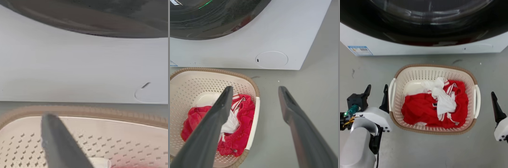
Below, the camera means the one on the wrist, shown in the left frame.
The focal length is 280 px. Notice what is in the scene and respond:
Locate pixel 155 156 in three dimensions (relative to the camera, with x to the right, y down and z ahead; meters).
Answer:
(0.093, 0.098, 0.416)

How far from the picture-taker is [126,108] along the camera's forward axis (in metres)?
0.552

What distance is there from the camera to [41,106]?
332mm

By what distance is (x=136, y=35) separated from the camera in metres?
0.316

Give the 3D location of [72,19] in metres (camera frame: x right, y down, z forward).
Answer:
(-0.011, -0.061, 0.278)

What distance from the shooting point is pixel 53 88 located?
0.442 meters

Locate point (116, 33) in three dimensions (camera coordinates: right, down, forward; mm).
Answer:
(30, -50, 306)

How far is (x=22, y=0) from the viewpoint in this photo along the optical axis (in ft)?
0.816

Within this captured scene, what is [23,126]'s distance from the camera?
331mm

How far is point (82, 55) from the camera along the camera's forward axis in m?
0.389

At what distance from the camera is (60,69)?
0.405 m

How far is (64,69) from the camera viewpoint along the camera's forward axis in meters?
0.407
